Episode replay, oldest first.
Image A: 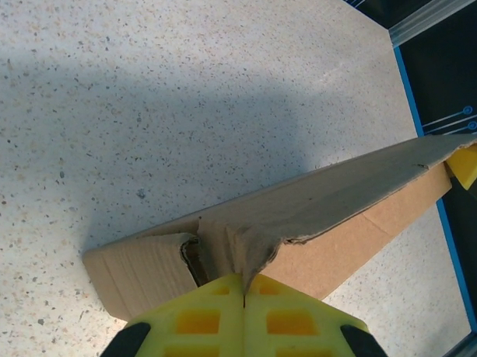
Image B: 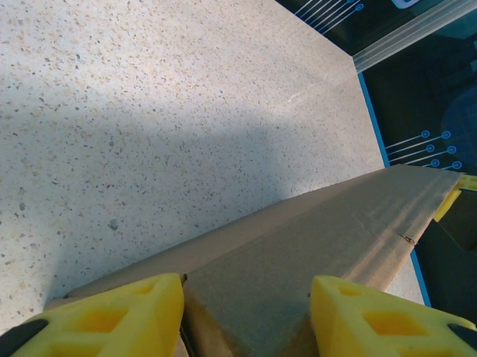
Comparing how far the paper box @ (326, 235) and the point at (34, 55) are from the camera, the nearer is the paper box @ (326, 235).
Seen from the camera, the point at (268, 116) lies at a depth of 44.4 centimetres.
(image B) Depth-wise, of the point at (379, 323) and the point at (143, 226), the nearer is the point at (379, 323).
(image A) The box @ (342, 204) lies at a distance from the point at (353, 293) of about 33.6 centimetres.
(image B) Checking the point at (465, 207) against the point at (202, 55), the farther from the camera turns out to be the point at (202, 55).
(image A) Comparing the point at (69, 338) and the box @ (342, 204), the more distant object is the point at (69, 338).
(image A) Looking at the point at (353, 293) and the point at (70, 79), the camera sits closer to the point at (70, 79).
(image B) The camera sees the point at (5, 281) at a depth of 18.9 centimetres.
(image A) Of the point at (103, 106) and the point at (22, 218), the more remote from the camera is the point at (103, 106).
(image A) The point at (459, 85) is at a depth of 68.0 centimetres.
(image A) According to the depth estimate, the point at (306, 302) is 7.1 centimetres from the camera.
